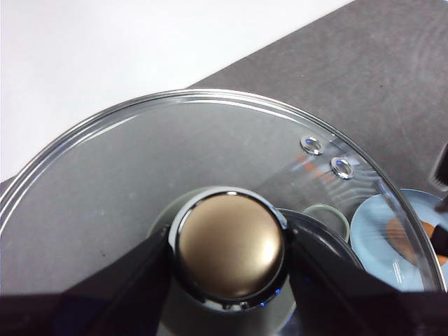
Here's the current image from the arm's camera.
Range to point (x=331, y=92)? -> The camera is 74.8 centimeters from point (x=331, y=92).
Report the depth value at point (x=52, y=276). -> The camera is 54.9 centimeters from point (x=52, y=276).
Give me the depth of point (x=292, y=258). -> About 11.1 centimeters.
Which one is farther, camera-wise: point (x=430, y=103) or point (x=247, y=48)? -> Point (x=247, y=48), by depth.
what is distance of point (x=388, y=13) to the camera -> That's 88.2 centimeters.
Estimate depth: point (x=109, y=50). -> Close to 62.6 centimeters.
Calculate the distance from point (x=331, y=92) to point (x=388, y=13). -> 34.7 centimeters
